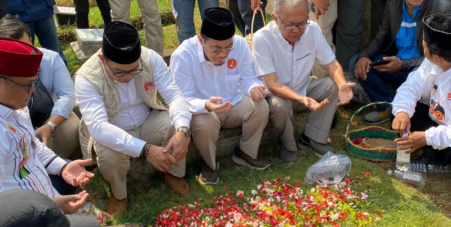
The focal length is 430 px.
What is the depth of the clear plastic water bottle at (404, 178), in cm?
394.7
